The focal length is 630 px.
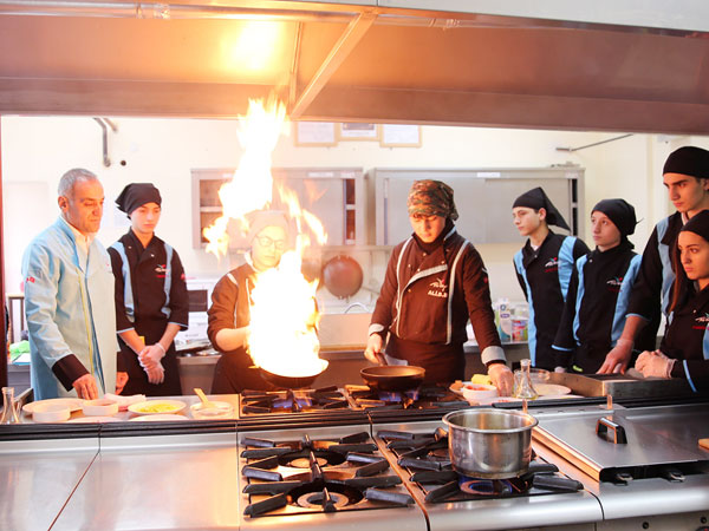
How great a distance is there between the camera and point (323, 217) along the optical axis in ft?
20.7

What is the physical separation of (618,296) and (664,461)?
7.65 feet

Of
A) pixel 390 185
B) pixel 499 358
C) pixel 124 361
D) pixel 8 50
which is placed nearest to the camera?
pixel 8 50

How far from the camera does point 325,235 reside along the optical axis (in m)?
6.31

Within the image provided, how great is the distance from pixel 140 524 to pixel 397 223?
5161 mm

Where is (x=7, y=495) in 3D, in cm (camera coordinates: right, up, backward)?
(-84, -56, -152)

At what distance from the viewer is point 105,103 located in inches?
90.8

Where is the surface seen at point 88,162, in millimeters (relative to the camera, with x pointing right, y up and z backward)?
(-2713, 1053, -6379)

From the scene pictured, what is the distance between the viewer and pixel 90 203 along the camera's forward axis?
2926 millimetres

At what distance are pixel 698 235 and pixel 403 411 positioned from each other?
139 cm

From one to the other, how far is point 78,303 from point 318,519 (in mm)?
1942

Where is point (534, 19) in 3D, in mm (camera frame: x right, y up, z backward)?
(443, 605, -1539)

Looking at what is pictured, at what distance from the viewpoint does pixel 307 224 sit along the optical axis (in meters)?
6.42

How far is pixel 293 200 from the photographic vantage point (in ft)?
20.6

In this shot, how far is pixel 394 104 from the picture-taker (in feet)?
8.18

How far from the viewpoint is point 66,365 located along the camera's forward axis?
2539 millimetres

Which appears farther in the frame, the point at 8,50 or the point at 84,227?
the point at 84,227

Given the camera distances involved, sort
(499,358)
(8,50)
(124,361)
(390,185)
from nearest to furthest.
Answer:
(8,50) → (499,358) → (124,361) → (390,185)

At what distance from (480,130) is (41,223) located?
4805 millimetres

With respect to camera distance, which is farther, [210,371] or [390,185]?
[390,185]

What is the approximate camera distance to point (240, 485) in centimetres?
156

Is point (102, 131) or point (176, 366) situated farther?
point (102, 131)

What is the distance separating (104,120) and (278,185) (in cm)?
184
